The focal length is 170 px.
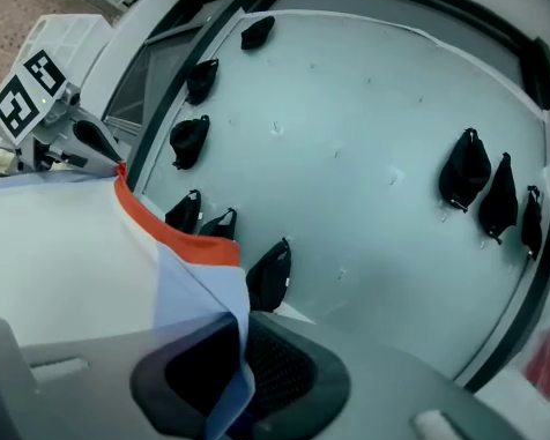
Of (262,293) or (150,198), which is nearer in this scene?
(262,293)

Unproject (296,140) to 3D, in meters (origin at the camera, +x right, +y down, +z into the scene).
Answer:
(0.074, -0.259, 0.549)

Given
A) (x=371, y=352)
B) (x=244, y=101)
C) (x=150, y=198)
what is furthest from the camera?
(x=150, y=198)

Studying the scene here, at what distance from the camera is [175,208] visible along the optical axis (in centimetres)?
61.6

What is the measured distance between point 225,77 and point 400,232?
90.4 cm

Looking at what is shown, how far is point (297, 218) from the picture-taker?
53.6 centimetres

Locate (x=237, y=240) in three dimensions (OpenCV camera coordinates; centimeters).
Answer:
(-12.9, 7.2, 59.0)

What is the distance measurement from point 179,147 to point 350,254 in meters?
0.702

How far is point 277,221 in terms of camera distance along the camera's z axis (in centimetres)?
55.3

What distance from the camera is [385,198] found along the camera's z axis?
46.7cm

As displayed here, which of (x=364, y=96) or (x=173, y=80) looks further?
(x=173, y=80)

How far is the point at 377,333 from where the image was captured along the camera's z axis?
1.459 feet

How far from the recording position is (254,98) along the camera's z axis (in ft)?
1.973

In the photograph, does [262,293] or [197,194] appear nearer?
[262,293]

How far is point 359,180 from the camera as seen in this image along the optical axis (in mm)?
490

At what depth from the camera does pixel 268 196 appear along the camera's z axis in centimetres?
56.6

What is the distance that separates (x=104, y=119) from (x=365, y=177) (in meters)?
1.822

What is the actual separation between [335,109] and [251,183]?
373 millimetres

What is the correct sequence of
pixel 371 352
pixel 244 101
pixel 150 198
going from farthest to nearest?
1. pixel 150 198
2. pixel 244 101
3. pixel 371 352

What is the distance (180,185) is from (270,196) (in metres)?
0.420

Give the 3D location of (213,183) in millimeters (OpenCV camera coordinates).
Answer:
(-234, -144, 633)

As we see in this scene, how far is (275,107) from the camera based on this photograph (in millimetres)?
575

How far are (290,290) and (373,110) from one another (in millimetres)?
621
